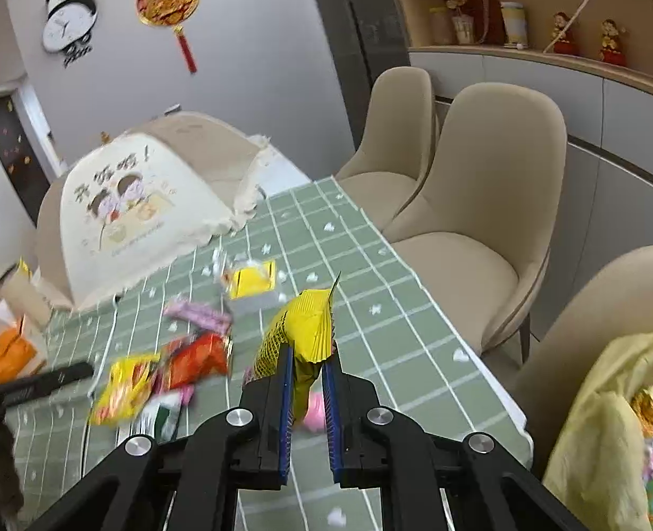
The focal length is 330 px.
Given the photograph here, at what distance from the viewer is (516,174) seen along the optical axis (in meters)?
0.68

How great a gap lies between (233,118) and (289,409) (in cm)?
204.7

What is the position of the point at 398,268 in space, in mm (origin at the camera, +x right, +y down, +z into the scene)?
(88, 4, 398)

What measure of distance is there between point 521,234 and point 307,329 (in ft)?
2.60

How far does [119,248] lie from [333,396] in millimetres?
579

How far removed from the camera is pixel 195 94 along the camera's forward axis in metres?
1.65

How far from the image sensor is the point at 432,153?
1.09 metres

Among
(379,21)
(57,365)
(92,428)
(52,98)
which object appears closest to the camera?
(92,428)

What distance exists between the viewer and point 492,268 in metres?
0.83

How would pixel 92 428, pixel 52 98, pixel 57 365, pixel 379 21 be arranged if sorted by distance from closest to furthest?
pixel 92 428
pixel 57 365
pixel 379 21
pixel 52 98

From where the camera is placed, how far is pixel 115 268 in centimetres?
51.5

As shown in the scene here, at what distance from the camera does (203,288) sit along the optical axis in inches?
17.93

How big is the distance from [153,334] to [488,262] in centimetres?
83.7

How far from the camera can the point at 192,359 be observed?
0.32m

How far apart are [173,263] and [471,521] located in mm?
575

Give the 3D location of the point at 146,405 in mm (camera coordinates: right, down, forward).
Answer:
(-180, 142, 275)

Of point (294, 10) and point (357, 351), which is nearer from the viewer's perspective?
point (357, 351)

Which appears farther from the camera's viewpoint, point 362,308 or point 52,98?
point 52,98

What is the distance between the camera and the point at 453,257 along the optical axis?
89.8 cm

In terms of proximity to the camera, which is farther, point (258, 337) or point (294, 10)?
point (294, 10)

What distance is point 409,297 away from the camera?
1.171ft

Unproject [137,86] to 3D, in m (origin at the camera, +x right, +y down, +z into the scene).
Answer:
(-1.088, -1.061, 1.489)

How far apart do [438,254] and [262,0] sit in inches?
69.23
